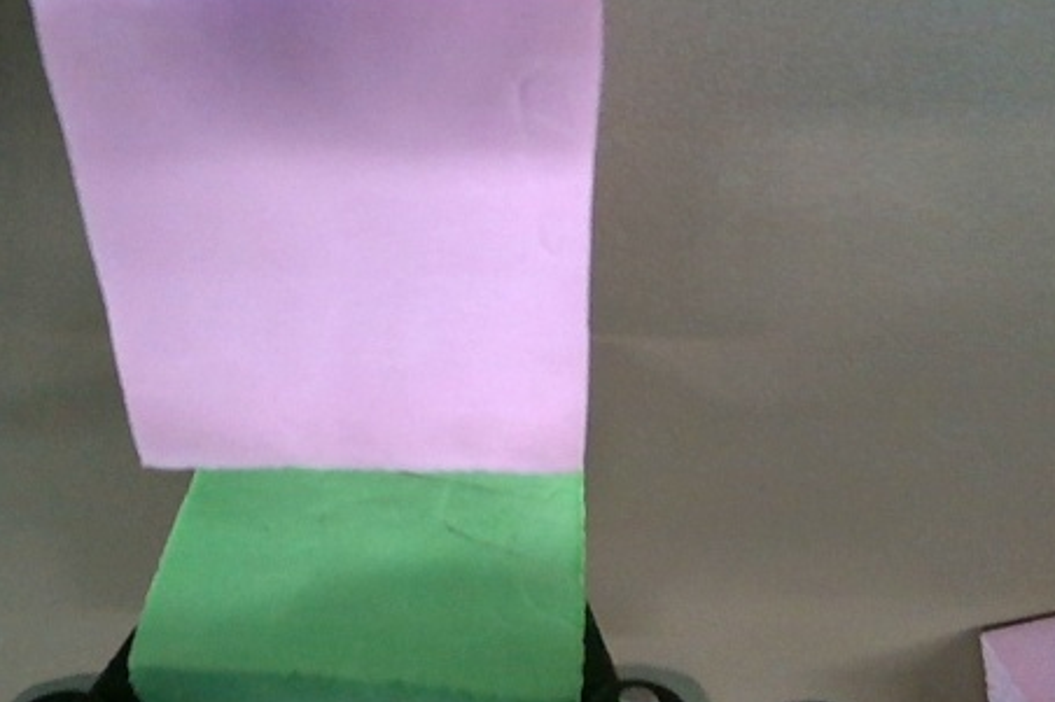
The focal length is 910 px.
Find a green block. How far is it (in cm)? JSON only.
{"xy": [358, 649], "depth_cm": 11.2}
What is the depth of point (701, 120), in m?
0.160
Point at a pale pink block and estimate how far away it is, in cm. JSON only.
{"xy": [330, 115], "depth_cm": 9.5}
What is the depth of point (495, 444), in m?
0.121
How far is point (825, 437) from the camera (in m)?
0.190
